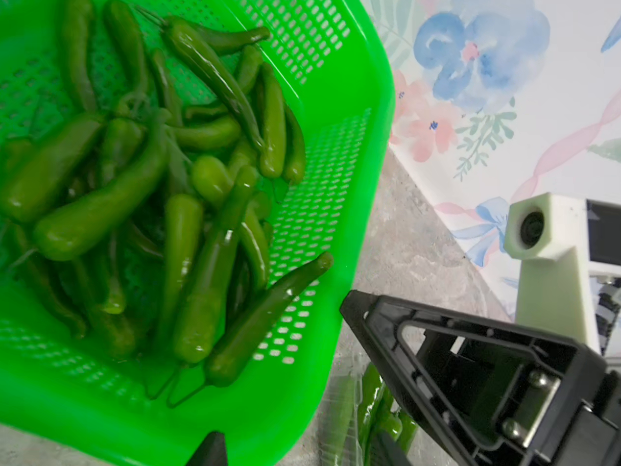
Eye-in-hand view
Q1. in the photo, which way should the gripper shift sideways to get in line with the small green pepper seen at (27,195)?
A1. Left

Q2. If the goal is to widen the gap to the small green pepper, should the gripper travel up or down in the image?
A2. Down

